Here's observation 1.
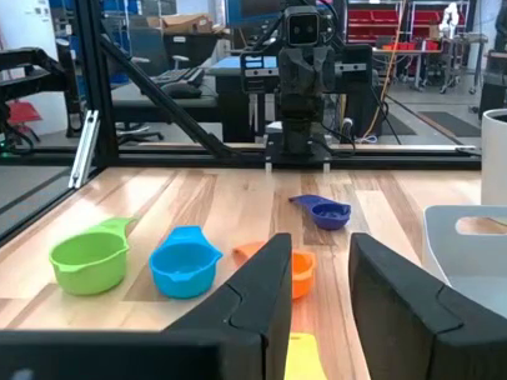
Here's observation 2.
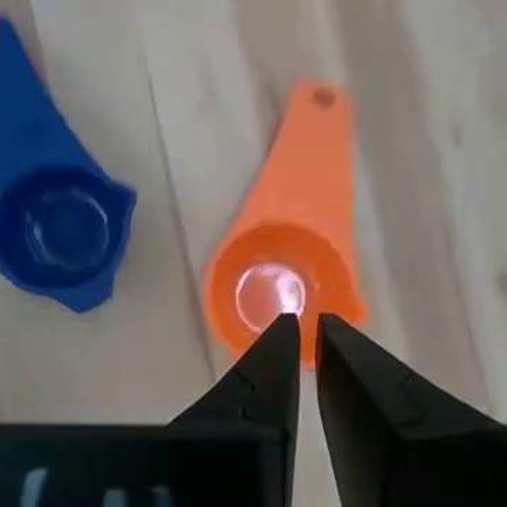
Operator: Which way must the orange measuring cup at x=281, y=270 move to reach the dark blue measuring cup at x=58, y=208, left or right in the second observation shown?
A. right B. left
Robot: B
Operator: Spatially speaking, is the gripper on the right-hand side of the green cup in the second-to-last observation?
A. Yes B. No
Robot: A
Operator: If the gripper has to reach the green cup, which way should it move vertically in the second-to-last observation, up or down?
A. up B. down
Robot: B
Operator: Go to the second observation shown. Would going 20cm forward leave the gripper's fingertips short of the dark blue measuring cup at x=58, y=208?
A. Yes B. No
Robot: B
